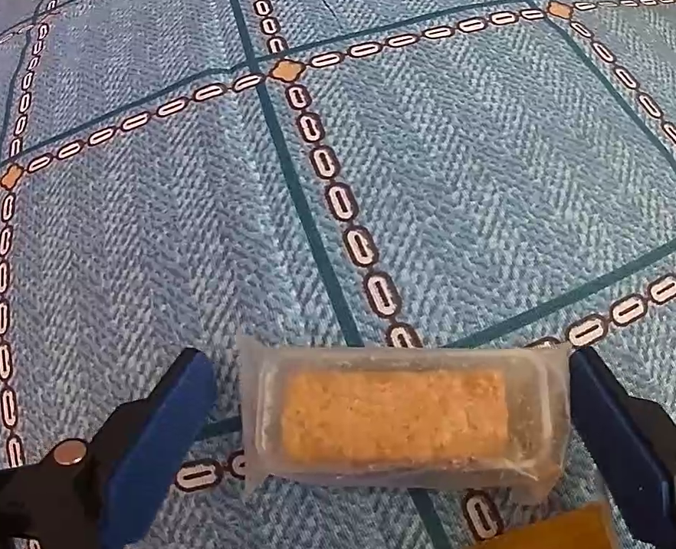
**Question:** Compare the depth of the tan snack bar at pixel (401, 418) and the spot at (496, 60); which is closer to the camera? Reply in plain English.
**Answer:** The tan snack bar at pixel (401, 418), by the look of it.

**Question:** How far back from the lens is the spot at (269, 123), in centimeters? Reply in plain English.
**Answer:** It's roughly 15.5 cm from the lens.

**Question:** Depth reading at the spot at (169, 359), in centimeters? Reply in plain English.
**Answer:** Roughly 12.3 cm from the viewpoint.

**Question:** the depth at the spot at (73, 451), in centimeters? Reply in plain English.
**Answer:** Close to 7.3 cm.

